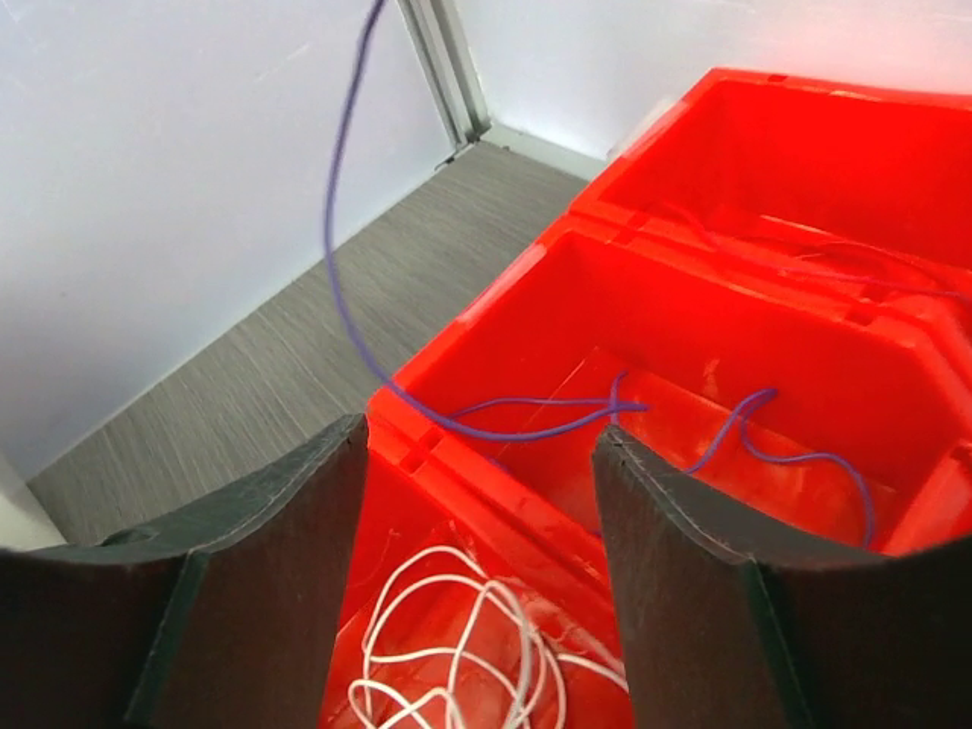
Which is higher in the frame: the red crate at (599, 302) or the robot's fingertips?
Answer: the red crate at (599, 302)
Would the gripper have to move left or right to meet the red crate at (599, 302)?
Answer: right
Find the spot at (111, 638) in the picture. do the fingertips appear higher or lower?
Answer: higher
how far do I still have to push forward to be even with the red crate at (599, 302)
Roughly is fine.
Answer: about 11 cm
